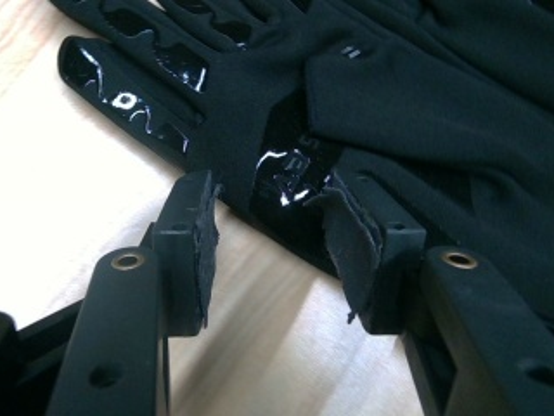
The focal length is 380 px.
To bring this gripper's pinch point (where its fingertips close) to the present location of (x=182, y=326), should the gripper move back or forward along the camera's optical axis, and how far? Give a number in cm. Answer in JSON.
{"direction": "back", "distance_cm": 3.9}

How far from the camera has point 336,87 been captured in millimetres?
130

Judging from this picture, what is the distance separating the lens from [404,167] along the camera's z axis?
122 millimetres

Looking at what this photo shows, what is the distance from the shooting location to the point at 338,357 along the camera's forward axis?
0.360 feet

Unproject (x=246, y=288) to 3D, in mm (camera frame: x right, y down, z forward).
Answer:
(-9, 24, 111)

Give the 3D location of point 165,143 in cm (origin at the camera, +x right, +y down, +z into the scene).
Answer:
(-3.4, -1.9, 11.0)

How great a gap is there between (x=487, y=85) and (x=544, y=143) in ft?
0.095

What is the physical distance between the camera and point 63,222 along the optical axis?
106 millimetres

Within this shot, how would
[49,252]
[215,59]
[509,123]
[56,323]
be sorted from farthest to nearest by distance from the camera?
[509,123] > [215,59] > [49,252] > [56,323]

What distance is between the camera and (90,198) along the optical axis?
11.0cm

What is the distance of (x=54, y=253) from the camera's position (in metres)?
0.102

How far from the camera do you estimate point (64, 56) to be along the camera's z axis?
0.119 m

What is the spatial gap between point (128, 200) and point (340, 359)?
7.9 cm

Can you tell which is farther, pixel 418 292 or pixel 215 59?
pixel 215 59

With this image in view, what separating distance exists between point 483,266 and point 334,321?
53 millimetres

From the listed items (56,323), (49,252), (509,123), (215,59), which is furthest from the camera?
(509,123)

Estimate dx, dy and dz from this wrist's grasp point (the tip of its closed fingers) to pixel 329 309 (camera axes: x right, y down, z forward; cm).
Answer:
(1.5, 2.8, 0.2)

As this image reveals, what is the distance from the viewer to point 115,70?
0.112 meters

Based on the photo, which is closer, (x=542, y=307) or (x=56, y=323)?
(x=56, y=323)

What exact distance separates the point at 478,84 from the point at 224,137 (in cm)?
10.4

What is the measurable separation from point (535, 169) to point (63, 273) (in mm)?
154

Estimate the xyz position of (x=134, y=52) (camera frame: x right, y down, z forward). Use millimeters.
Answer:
(-46, -50, 117)

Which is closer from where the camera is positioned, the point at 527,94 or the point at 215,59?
the point at 215,59

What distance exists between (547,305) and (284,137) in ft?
0.290

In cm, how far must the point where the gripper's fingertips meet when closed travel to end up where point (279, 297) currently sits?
2.4

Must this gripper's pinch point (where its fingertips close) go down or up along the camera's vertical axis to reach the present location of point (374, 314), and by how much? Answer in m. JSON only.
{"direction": "down", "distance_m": 0.019}

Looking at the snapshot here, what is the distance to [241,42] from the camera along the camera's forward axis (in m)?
0.131
